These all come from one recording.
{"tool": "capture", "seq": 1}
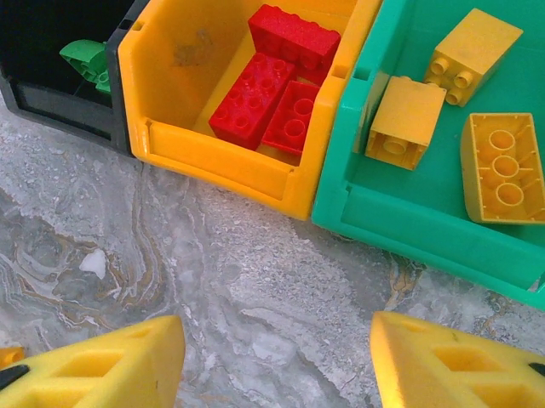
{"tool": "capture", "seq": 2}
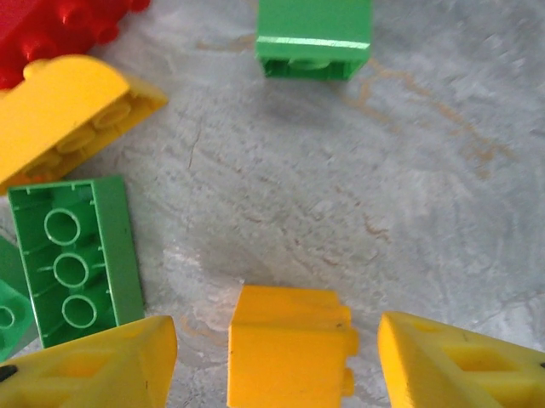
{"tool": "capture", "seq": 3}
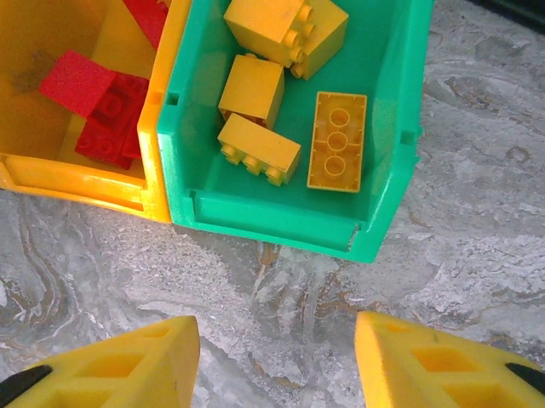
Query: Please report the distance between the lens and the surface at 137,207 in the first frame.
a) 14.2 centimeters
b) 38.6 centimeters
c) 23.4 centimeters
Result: c
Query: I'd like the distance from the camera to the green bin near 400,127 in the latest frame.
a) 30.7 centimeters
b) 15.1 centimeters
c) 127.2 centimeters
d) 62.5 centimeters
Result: b
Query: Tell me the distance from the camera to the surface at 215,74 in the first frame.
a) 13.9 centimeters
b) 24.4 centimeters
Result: b
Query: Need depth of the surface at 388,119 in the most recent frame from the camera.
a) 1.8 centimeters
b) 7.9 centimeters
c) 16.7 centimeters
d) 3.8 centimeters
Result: c
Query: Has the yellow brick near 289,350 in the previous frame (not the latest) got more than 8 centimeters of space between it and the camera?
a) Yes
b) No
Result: a
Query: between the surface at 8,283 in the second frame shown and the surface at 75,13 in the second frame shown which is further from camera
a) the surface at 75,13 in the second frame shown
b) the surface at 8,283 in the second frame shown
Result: b
